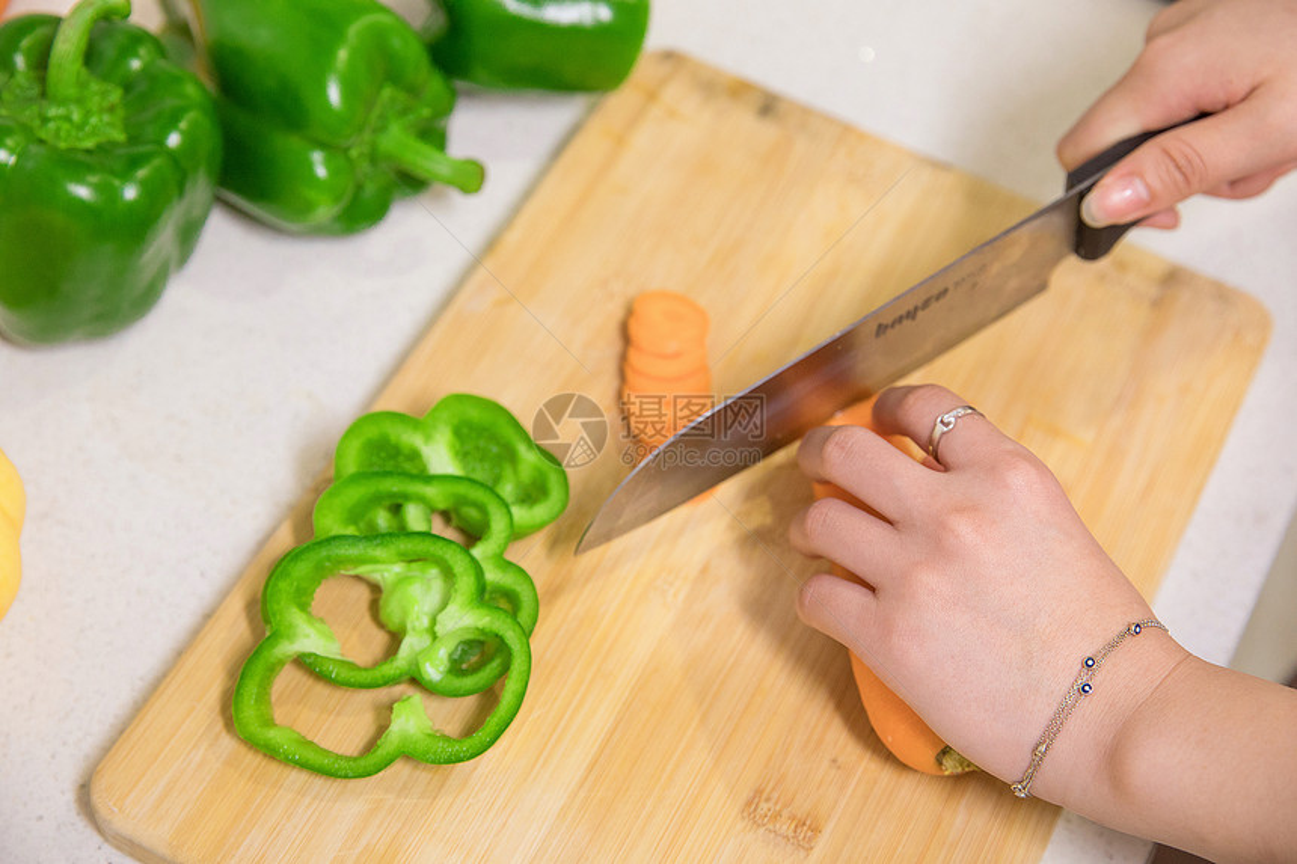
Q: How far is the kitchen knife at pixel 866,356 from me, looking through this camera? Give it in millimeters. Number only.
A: 540
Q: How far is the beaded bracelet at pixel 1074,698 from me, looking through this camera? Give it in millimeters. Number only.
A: 479
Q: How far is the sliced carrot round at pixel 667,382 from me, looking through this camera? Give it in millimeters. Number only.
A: 563
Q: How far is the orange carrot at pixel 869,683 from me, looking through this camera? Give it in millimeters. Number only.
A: 509
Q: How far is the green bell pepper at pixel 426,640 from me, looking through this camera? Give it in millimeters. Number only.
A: 516
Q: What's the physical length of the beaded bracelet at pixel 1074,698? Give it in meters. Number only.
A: 0.060
